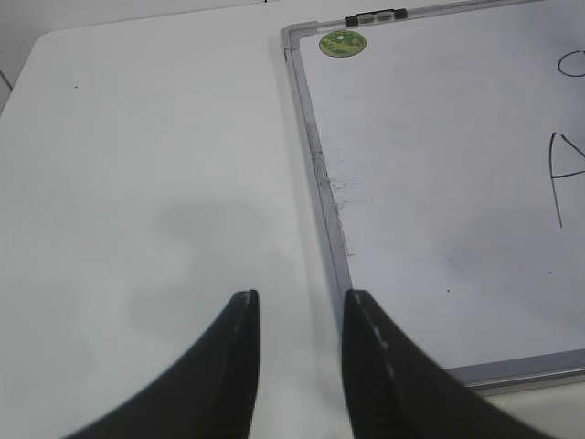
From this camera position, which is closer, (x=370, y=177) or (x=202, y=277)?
(x=202, y=277)

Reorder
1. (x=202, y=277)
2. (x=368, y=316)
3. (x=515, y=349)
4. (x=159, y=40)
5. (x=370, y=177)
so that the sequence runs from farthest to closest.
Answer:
1. (x=159, y=40)
2. (x=370, y=177)
3. (x=202, y=277)
4. (x=515, y=349)
5. (x=368, y=316)

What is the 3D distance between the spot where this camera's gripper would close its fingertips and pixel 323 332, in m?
0.216

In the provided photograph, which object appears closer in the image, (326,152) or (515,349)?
(515,349)

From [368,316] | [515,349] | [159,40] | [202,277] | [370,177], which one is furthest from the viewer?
[159,40]

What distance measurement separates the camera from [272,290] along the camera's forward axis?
35.0 cm

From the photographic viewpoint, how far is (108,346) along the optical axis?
0.335 metres

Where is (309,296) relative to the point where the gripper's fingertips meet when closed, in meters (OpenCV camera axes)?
(0.010, 0.035, 0.225)

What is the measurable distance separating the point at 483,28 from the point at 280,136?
0.277 metres

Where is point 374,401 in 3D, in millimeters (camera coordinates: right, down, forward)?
(15, 36, 83)

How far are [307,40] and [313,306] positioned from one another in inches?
13.29

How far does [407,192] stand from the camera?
0.394 meters

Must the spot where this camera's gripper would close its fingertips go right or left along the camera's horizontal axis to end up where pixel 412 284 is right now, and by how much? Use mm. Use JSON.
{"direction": "right", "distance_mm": 88}

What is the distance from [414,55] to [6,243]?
0.449m

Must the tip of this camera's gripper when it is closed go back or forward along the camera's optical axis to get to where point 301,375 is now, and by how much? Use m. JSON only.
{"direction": "forward", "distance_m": 0.191}

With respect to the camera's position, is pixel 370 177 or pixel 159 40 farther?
pixel 159 40

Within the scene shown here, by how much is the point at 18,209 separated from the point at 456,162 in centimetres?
40.5

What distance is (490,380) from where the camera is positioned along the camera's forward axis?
0.971ft

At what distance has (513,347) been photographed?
0.308m

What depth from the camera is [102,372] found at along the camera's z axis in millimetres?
324

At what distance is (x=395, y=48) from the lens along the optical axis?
0.516m

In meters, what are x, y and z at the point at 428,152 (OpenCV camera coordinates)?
(0.126, -0.049, 0.419)

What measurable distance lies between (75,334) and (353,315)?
1.013 feet

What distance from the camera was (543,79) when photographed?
1.526 feet

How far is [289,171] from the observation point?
0.422 metres

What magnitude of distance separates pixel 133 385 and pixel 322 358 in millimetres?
133

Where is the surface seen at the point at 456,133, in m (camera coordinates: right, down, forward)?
(0.156, -0.069, 0.431)
